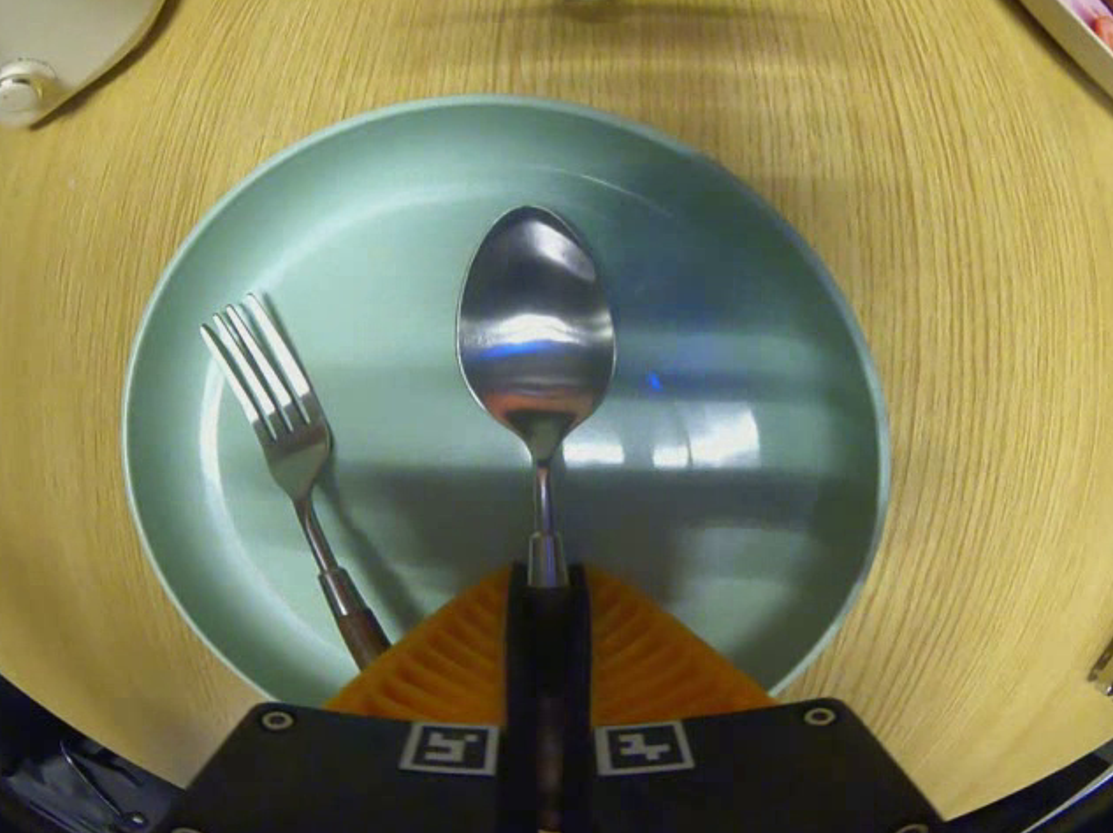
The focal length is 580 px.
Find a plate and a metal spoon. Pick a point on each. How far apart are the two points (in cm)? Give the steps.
Plate: at (720, 487), depth ≈ 14.5 cm
Metal spoon: at (531, 303), depth ≈ 14.5 cm
Offset across the image ≈ 7.5 cm
Depth offset = 14.5 - 14.5 = 0.0 cm
Total distance = √(offset across the image² + depth offset²) = √(7.5² + 0.0²) = 7.5 cm
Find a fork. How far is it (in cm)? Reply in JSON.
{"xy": [243, 338], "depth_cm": 15.6}
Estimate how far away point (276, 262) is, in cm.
15.6
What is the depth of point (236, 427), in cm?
15.6
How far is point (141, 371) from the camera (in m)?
0.138
